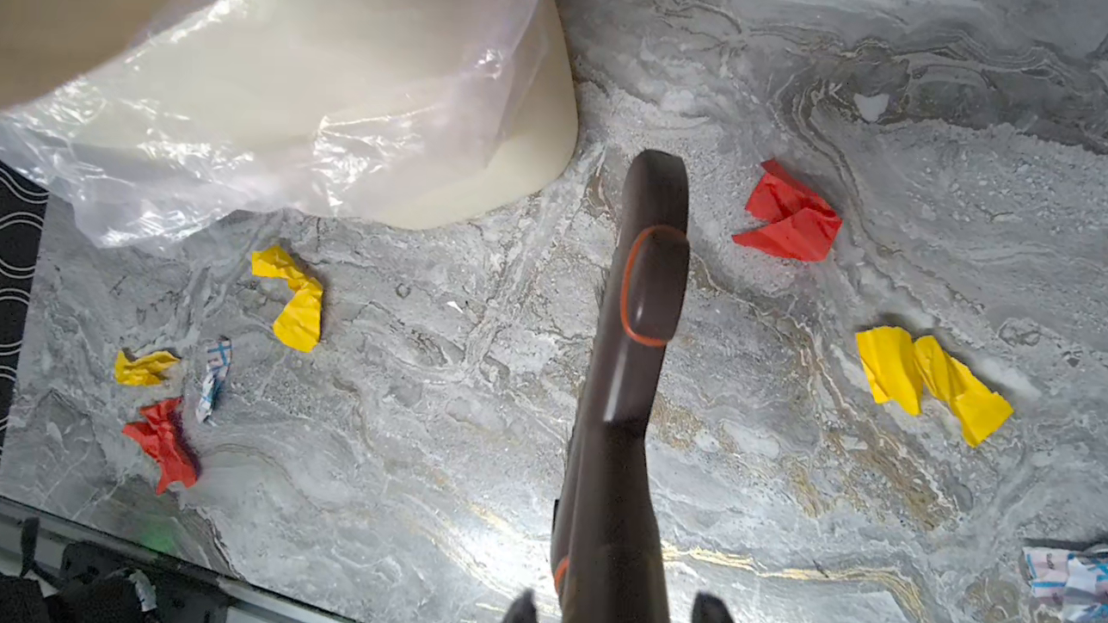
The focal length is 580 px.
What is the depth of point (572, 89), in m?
0.424
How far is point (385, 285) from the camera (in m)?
0.481
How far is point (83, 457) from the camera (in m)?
0.569
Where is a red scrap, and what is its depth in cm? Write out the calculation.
Position in the image: (803, 225)
Endpoints: (749, 199), (837, 233)
Span in the image = √((837 − 749)² + (233 − 199)²) = 94 px
Real span ≈ 6.2 cm
Depth = focal length × real span / span in the image = 580 × 6.2 / 94 = 38.3 cm
